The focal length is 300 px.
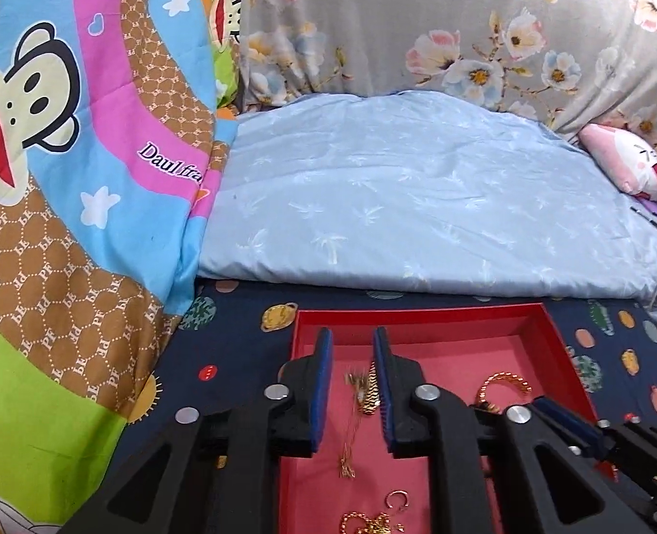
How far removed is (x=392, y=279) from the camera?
0.304 m

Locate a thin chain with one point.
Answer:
(352, 432)

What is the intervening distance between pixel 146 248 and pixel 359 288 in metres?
0.237

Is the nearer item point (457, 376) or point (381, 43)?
point (457, 376)

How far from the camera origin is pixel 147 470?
46 millimetres

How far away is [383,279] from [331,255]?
0.061 m

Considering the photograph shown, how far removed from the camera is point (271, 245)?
1.095ft

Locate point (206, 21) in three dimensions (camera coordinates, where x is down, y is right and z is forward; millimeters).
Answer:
(-531, -284, 447)

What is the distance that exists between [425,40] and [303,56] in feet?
1.317

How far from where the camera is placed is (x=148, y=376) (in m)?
0.246

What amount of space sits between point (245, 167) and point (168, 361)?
35.3 centimetres

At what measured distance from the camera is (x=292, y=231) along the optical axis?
1.155ft

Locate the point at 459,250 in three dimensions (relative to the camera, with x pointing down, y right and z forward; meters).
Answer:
(-0.018, 0.154, 0.329)

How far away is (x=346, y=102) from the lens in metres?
0.833

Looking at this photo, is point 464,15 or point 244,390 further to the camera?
point 464,15

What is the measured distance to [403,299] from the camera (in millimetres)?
316

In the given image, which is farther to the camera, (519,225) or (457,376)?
(519,225)

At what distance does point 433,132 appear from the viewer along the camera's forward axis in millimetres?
690
